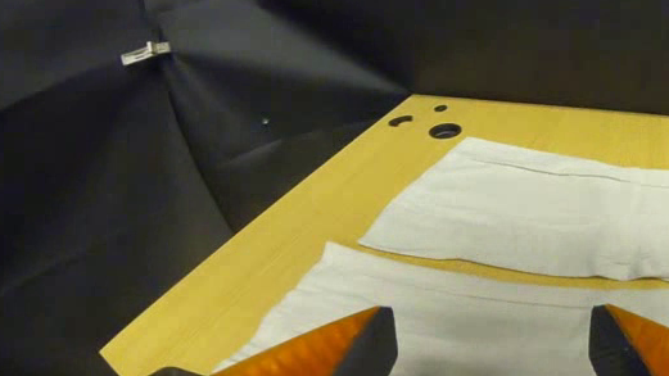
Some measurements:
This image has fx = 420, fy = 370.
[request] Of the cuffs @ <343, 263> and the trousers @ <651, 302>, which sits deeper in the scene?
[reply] The cuffs.
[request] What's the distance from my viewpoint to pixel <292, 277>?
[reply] 447 mm.
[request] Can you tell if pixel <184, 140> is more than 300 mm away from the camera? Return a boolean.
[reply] True
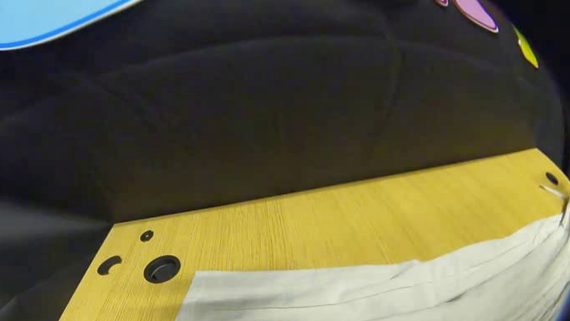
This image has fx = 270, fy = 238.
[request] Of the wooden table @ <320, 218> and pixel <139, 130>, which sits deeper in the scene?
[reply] The wooden table @ <320, 218>.
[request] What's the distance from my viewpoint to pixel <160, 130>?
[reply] 286 mm.
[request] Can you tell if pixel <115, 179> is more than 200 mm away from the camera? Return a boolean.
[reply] True
